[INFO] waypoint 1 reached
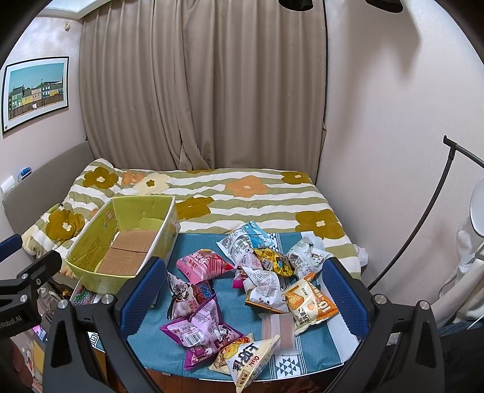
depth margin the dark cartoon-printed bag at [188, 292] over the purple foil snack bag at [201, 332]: 0.074 m
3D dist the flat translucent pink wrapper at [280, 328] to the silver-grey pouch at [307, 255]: 0.184 m
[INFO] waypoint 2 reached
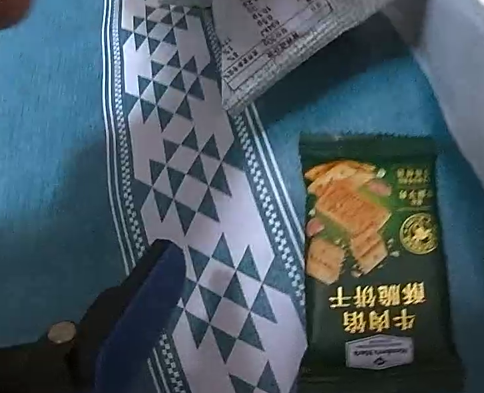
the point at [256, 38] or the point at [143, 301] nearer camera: the point at [143, 301]
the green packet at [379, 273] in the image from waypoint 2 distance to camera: 0.127 m
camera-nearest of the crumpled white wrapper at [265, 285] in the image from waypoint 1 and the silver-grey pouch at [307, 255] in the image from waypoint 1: the crumpled white wrapper
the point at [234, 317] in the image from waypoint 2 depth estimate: 0.138 m
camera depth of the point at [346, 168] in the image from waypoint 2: 0.145 m
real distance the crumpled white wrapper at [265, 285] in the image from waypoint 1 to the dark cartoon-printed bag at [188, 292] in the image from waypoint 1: 0.151 m
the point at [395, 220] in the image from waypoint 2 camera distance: 0.133 m
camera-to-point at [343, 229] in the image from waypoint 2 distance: 0.136 m
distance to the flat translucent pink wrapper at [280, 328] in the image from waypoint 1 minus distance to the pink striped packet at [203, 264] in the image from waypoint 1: -0.085 m
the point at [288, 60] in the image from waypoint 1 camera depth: 1.090 m
